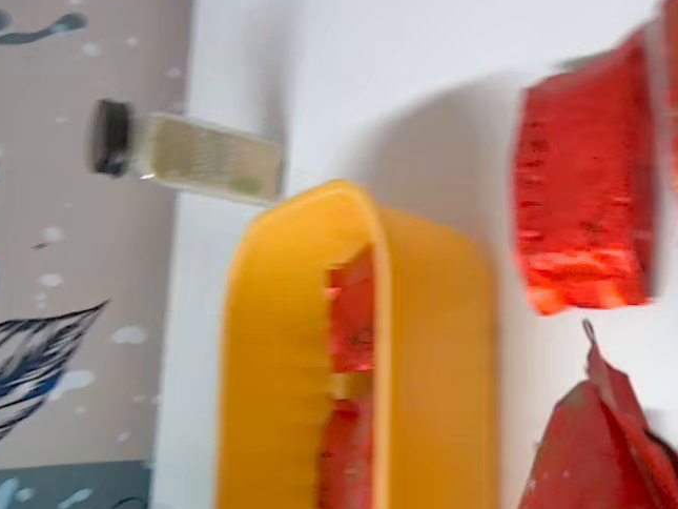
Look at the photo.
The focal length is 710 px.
the depth at the spot at 599,60?
Around 0.264 m.
I need to know: is the spot at 360,34 over 0.89 m from the camera? Return a boolean.
False
checking depth order, the spot at 316,319 or the spot at 31,142 nearer the camera?
The spot at 316,319.
How far from the camera would you say the spot at 501,174 is?
Around 0.327 m.
In three-dimensional space, how far apart are the spot at 266,97 and the spot at 216,275?
Around 0.139 m.
How far is the spot at 31,142 away from the spot at 501,174?
Around 0.521 m.
